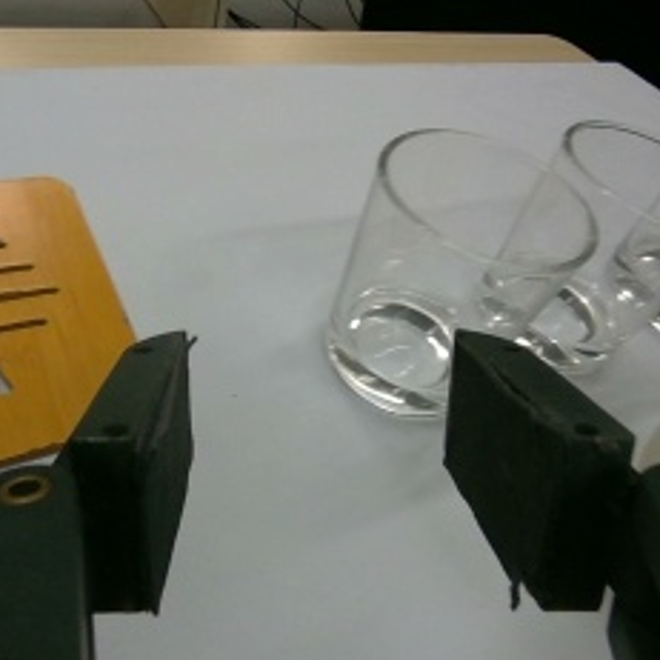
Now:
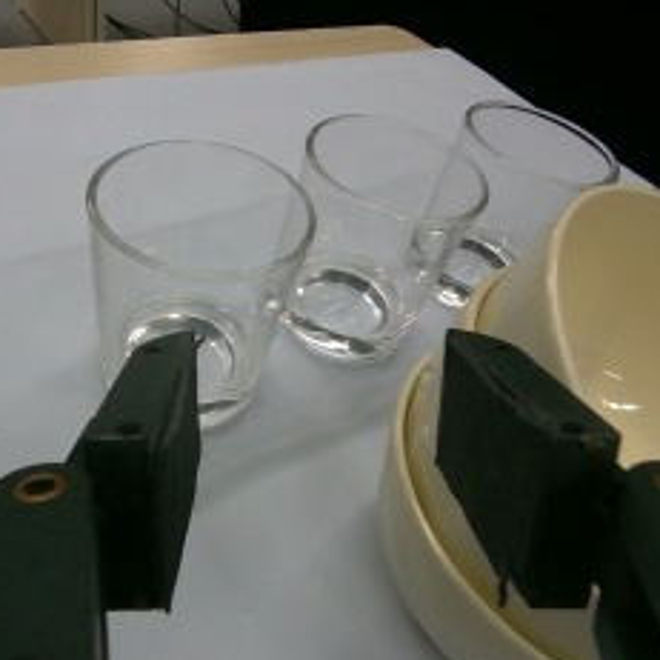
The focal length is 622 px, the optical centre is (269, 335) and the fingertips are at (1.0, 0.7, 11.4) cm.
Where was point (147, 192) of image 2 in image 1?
[434, 174]
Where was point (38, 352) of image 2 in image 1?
[261, 325]
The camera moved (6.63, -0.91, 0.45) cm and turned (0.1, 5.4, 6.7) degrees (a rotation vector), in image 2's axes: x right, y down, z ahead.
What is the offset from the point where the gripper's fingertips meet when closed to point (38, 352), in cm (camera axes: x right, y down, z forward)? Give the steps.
In image 1: (261, 325)
Lens distortion: small
Without the rotation = (261, 325) rotated by (-0.1, -5.4, -6.7) degrees = (201, 330)
Disparity in x = 201 - 38 = 163 px
Pixels from centre = 201 - 269 = -68 px
Depth = (focal length * move right - pixels from centre * move ahead) / disparity = (622 * 6.63 - (-68) * 0.45) / 163 = (4123.86 - (-30.6)) / 163 = 4154.46 / 163 = 25.5 cm
Right of the camera = (x - centre x) * depth / focal length = (38 - 269) * 25.5 / 622 = -9.5 cm
Down from the camera = (y - centre y) * depth / focal length = (352 - 335) * 25.5 / 622 = 0.7 cm
From the fingertips = (right, down, depth) - fingertips = (-9.5, 0.7, 25.5) - (1.0, 0.7, 11.4) = (-10.5, 0.0, 14.1) cm
Would the fingertips close on that exact spot? no
